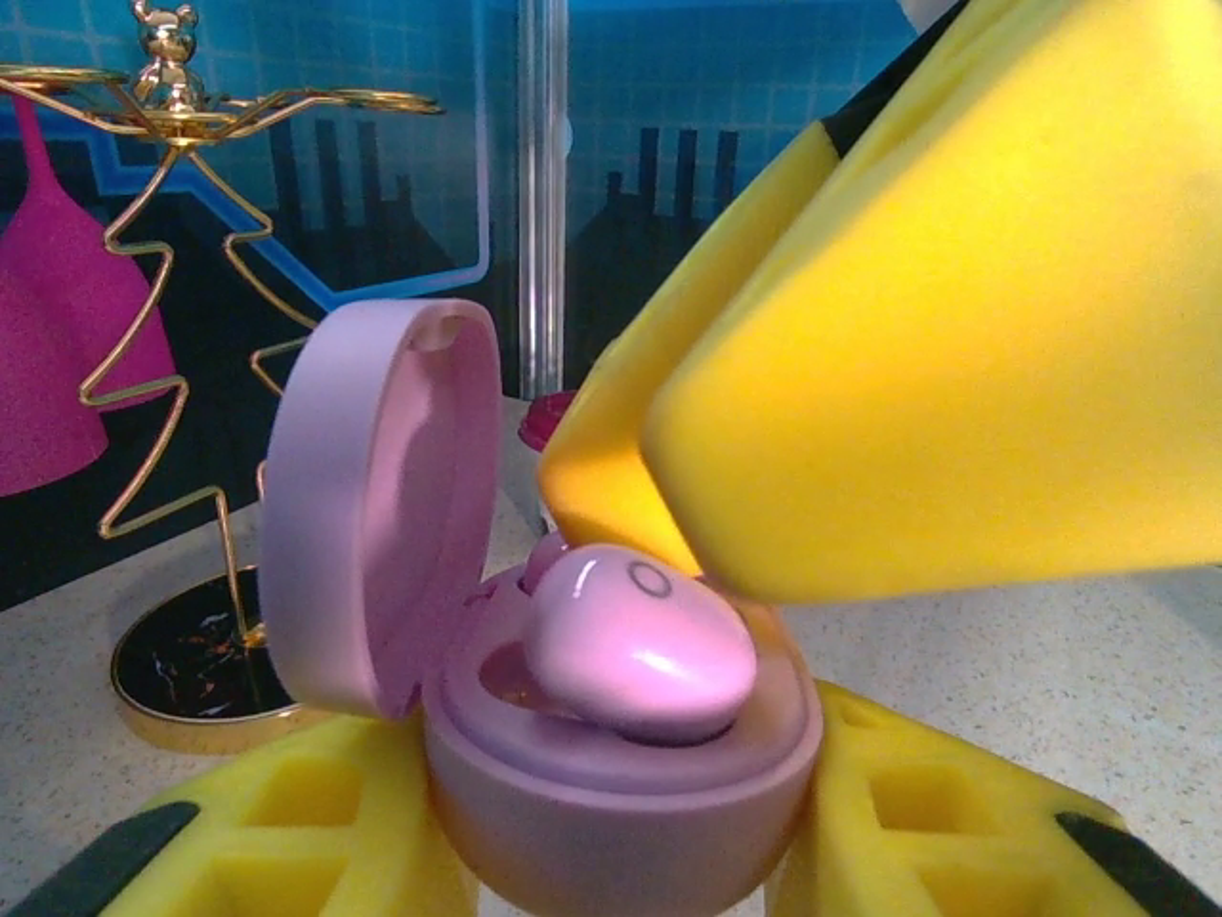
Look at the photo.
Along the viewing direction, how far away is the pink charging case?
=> 57 mm.
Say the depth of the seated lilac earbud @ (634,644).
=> 61 mm.
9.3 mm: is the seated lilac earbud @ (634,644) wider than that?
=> Yes.
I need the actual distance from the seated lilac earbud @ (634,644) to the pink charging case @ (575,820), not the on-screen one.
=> 14 mm.
